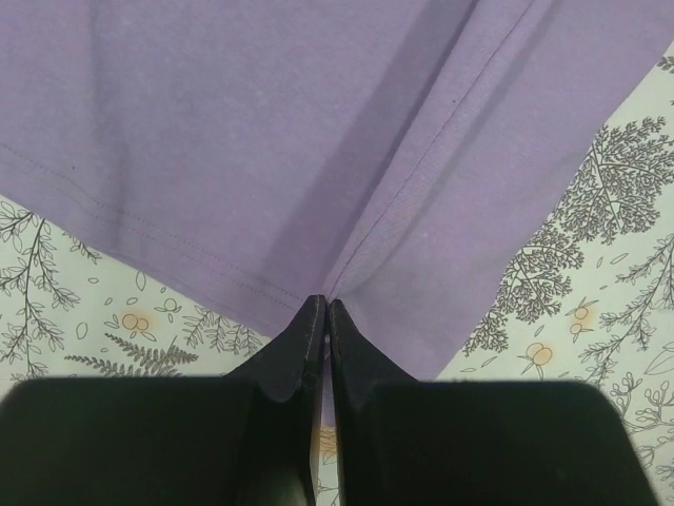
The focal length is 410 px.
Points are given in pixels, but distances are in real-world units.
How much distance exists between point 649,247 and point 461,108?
0.12m

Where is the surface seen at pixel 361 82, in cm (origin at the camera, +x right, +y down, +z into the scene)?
(1.4, -7.6, 18.0)

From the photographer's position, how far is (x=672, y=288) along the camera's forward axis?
0.21m

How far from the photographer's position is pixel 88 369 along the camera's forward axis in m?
0.22

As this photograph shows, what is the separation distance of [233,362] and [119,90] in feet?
0.47

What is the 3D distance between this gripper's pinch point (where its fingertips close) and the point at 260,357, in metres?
0.06

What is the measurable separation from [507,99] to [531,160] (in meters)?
0.03

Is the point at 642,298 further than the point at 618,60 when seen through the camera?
Yes

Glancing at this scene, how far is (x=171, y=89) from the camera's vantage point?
0.591 ft

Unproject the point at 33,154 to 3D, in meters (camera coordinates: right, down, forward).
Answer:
(-0.136, -0.047, 0.188)

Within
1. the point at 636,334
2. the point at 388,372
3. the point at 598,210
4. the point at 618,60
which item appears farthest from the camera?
the point at 636,334

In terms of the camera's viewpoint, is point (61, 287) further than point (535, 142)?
Yes

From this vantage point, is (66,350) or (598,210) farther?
(66,350)

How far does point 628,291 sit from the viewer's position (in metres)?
0.21

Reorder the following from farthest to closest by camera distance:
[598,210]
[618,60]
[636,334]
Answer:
[636,334]
[598,210]
[618,60]

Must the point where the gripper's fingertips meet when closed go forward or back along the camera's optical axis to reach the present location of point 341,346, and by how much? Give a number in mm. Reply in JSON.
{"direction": "back", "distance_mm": 53}

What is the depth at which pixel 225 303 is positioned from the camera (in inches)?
8.23

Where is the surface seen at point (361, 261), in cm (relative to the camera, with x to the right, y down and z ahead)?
(1.5, 0.2, 18.6)

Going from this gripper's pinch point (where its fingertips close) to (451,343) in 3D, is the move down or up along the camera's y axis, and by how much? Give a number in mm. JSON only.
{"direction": "down", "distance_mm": 27}

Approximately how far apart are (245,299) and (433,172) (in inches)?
4.29

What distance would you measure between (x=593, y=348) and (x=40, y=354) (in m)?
0.30

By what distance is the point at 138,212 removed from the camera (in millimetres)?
196

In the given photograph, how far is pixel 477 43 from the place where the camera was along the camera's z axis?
169 mm

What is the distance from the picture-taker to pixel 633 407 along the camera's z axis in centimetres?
23.2

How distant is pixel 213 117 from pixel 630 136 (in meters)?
0.19

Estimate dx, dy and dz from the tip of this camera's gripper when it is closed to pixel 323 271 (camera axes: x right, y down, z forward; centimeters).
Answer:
(-0.1, -1.1, 5.6)

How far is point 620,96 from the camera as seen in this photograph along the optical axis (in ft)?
0.59
